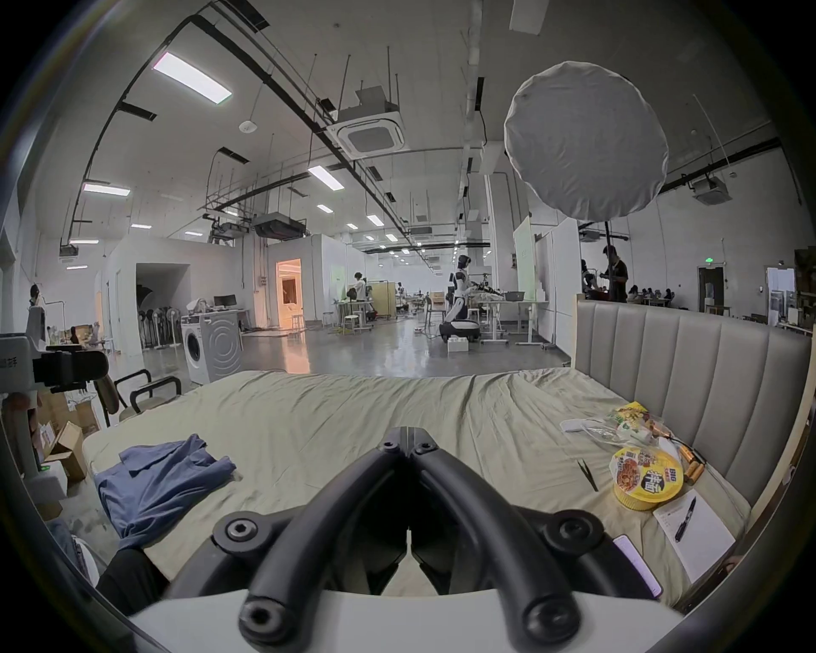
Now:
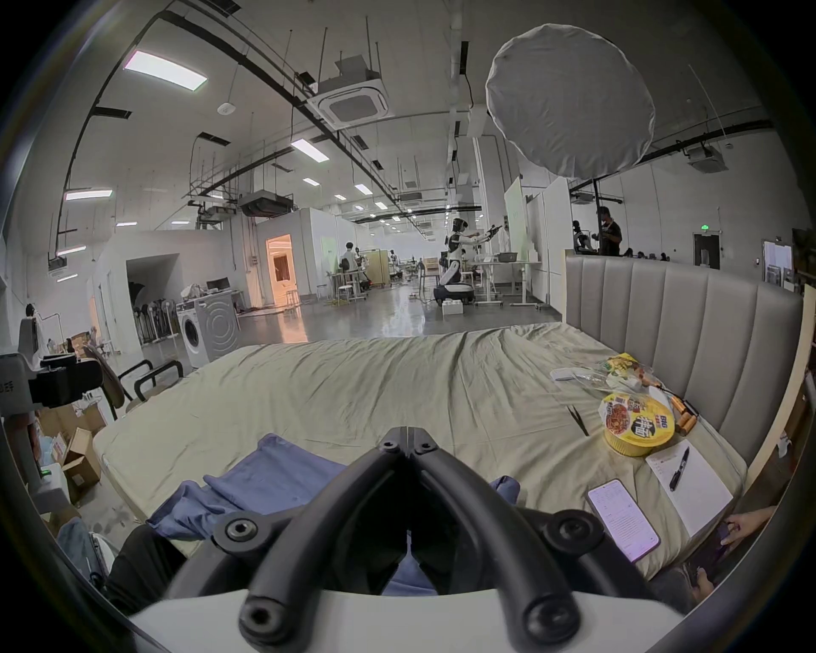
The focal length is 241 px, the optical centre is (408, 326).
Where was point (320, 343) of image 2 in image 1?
[324, 377]
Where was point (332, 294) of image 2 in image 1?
[337, 322]
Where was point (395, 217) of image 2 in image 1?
[405, 250]
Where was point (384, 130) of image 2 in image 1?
[399, 163]
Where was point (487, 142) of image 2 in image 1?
[498, 179]
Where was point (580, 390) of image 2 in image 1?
[590, 443]
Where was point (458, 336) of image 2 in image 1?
[466, 381]
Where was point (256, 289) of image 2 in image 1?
[262, 309]
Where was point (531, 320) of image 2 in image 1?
[536, 361]
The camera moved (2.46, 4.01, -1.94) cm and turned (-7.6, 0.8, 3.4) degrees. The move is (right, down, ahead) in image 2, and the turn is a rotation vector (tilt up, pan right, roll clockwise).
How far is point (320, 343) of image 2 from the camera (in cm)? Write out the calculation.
In image 1: (324, 377)
Lens distortion: small
Without the rotation = (324, 377) rotated by (7.6, -0.8, -3.4) degrees = (324, 349)
Parallax in y = 349 − 343 = 6 px, too small to triangulate
Estimated depth ≈ 122.4 cm
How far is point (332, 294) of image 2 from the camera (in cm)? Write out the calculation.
In image 1: (337, 322)
Lens distortion: small
Without the rotation = (337, 322) rotated by (7.6, -0.8, -3.4) degrees = (332, 294)
Parallax in x = 332 − 332 = 0 px, too small to triangulate
Estimated depth ≈ 682.7 cm
